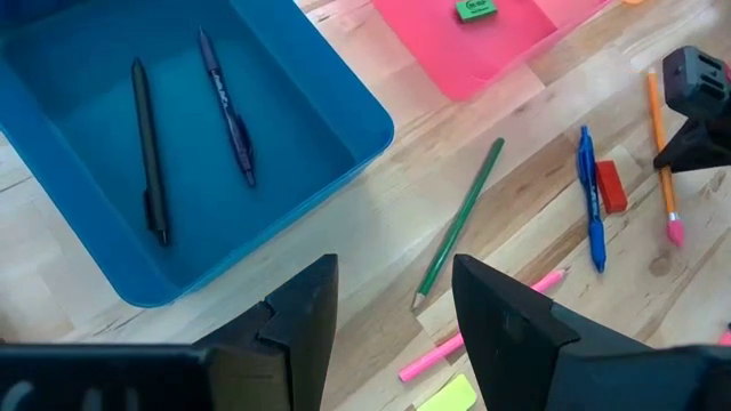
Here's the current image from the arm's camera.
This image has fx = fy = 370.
How far would the fingers have to move in a straight line to touch the green pencil at x=458, y=223? [cm] 20.8 centimetres
How far is it, along the gripper's heading, from the fingertips to the blue pen at x=594, y=224? [cm] 21.3 centimetres
Compute the lateral displacement of the blue pen at x=594, y=224 from the center of the fingertips. [cm] Right by 19.4 centimetres
